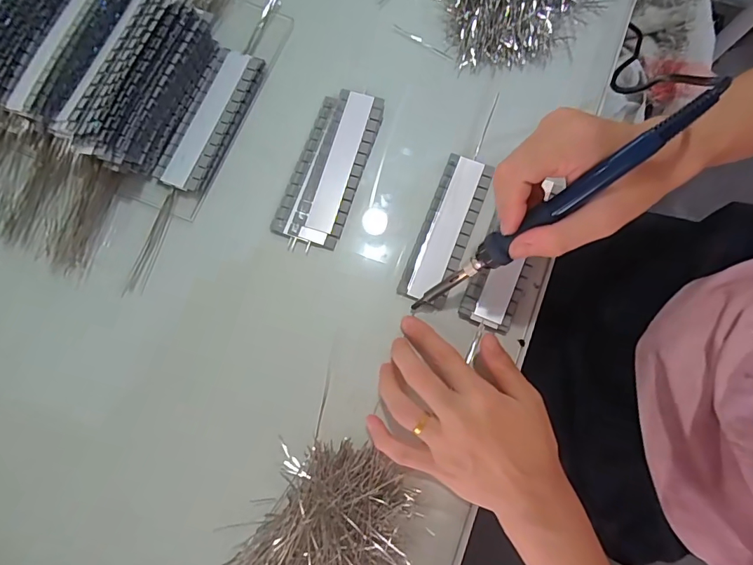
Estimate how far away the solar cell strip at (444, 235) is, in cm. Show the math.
Opposite edges: (471, 159), (414, 300)
Real size parallel to the image plane ≈ 12.3 cm
Size in pixels = √((471 − 414)² + (300 − 159)²) = 152 px
Focal length ≈ 450 px
Depth = focal length × real size / size in pixels = 450 × 12.3 / 152 = 36.4 cm
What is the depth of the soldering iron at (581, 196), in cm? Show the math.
Opposite edges: (414, 310), (728, 77)
Real size parallel to the image plane ≈ 24.4 cm
Size in pixels = √((728 − 414)² + (310 − 77)²) = 391 px
Depth = focal length × real size / size in pixels = 450 × 24.4 / 391 = 28.1 cm
